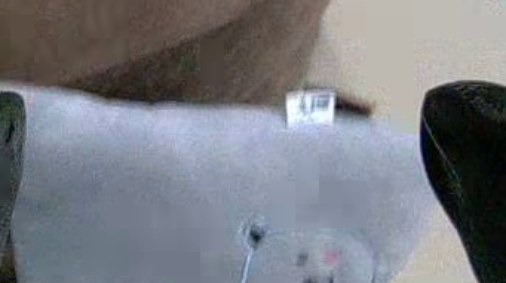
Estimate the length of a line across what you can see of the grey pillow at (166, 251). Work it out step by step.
True size: about 23.5 cm
Endpoints: (15, 251), (408, 251)
Size in pixels = 408 - 15 = 393 px
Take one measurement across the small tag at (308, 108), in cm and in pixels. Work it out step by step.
True size: about 2.9 cm
Endpoints: (287, 108), (334, 108)
Size in pixels = 334 - 287 = 47 px
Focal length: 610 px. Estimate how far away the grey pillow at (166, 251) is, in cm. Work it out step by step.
Depth = focal length * true size / size in pixels = 610 * 23.5 / 393 = 36.5 cm
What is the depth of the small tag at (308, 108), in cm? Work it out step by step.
Depth = focal length * true size / size in pixels = 610 * 2.9 / 47 = 37.6 cm
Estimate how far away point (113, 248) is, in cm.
34.0
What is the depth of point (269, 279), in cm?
33.6
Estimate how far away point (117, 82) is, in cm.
39.9
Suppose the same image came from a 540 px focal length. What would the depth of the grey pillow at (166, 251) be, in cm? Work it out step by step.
Depth = focal length * true size / size in pixels = 540 * 23.5 / 393 = 32.3 cm
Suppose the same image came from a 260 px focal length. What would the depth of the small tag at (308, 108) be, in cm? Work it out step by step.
Depth = focal length * true size / size in pixels = 260 * 2.9 / 47 = 16.0 cm
